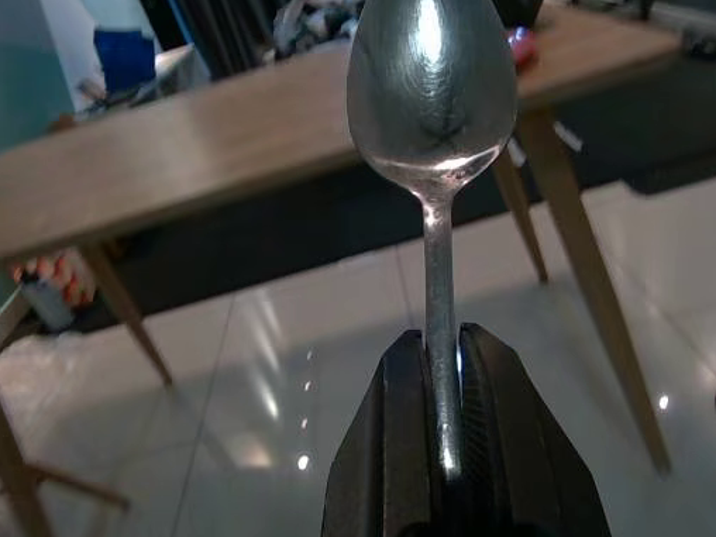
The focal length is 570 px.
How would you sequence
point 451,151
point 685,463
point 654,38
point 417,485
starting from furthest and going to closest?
point 685,463, point 654,38, point 451,151, point 417,485

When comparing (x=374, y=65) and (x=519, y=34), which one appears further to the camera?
(x=519, y=34)

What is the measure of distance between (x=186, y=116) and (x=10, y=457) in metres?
0.599

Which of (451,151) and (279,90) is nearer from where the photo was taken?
(451,151)

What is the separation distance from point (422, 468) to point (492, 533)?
1.1 cm

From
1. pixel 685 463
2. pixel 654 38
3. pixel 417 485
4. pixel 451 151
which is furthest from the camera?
pixel 685 463

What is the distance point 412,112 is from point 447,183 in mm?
18

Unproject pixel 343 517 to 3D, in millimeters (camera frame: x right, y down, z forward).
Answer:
(-2, 30, 70)

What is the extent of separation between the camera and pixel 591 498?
0.070m

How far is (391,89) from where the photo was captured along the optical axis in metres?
0.130

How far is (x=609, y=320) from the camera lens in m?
0.814

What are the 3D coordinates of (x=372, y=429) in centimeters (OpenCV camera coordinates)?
(0.2, 2.2, 7.9)

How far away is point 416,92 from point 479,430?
0.077 meters

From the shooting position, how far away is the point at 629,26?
656 millimetres

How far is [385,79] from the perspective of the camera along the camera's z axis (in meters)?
0.131

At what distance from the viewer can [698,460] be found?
90.2 centimetres

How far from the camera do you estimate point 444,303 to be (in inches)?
4.00

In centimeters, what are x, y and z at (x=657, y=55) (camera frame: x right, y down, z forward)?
(30.0, -21.3, 56.7)

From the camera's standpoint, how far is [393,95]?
0.129 m

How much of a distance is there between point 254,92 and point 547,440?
3.204 ft

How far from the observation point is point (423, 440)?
7.5 cm

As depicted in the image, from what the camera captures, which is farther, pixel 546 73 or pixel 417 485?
pixel 546 73

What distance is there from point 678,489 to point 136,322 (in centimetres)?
117.6
